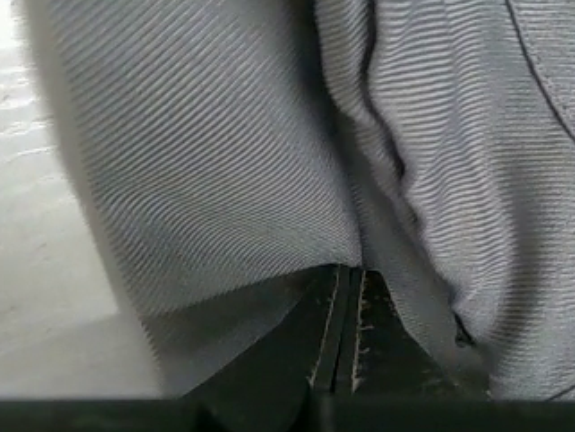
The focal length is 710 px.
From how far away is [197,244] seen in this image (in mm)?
126

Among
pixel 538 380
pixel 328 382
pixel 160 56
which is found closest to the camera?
pixel 328 382

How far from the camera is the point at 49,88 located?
108mm

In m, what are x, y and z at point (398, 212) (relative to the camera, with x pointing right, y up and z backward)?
(0.021, 0.001, -0.131)

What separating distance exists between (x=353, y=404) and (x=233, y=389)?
52mm

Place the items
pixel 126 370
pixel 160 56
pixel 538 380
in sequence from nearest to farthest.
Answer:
pixel 160 56 → pixel 126 370 → pixel 538 380

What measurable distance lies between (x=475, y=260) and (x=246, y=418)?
0.266 feet

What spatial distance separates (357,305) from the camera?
116 mm

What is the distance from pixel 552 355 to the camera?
0.516 feet

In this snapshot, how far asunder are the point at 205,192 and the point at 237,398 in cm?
4.7

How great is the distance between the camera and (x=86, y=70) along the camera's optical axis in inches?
4.19

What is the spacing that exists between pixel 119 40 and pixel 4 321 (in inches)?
1.92

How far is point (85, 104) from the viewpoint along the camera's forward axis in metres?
0.109

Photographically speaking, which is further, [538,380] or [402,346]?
[538,380]

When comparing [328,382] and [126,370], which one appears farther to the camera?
[126,370]

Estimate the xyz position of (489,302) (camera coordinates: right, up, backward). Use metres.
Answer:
(0.044, -0.019, -0.150)

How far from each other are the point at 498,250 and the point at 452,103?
3.8 centimetres

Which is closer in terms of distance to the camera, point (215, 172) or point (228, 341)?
point (215, 172)

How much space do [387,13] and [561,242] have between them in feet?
0.223

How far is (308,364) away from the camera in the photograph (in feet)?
0.301

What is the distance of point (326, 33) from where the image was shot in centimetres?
10.8

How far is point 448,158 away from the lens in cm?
12.6

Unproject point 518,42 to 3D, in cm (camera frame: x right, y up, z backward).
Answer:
(4.2, 3.2, -12.5)
